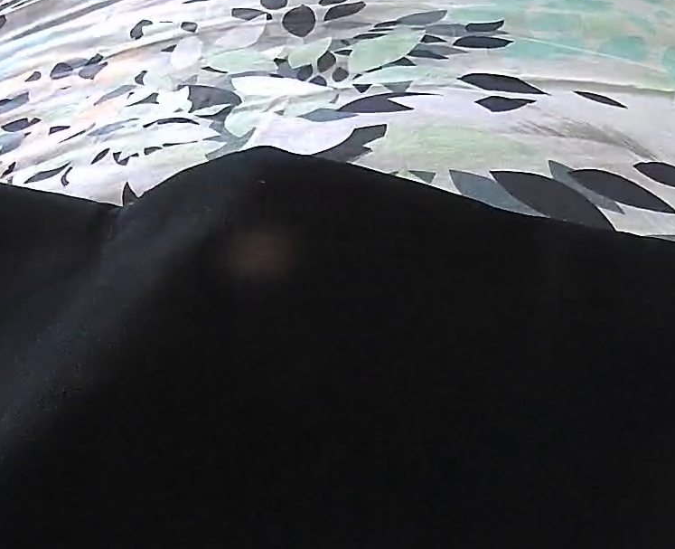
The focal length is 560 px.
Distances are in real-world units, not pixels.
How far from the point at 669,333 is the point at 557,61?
0.185 metres

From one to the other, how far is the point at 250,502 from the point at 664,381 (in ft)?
0.357

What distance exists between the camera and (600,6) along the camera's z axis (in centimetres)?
32.4

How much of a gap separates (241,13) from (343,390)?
0.991 ft

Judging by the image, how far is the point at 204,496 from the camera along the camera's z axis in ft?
0.386

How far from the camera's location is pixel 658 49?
0.913 ft

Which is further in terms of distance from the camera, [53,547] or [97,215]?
[97,215]

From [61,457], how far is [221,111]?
0.173 meters

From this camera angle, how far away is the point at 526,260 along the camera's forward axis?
14.7 centimetres

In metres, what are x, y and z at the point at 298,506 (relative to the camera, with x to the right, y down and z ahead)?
(-0.009, 0.051, 0.115)

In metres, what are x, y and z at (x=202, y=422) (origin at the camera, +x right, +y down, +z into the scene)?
(-0.032, 0.035, 0.127)

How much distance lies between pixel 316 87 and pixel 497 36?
0.113m

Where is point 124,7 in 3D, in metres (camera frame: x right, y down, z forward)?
(-0.166, -0.230, 0.398)

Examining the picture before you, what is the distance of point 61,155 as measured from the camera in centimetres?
24.6

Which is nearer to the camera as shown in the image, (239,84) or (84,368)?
(84,368)

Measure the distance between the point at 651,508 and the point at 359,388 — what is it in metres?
0.077

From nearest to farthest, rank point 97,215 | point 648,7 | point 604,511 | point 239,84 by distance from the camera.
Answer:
point 604,511, point 97,215, point 239,84, point 648,7

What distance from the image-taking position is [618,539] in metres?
0.104

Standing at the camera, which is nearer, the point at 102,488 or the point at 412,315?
the point at 102,488

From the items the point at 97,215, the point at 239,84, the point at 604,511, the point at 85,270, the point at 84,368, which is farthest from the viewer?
the point at 239,84

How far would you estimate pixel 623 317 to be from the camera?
0.135m

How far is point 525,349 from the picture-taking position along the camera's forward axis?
133 millimetres

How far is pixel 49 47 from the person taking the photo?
0.372 metres
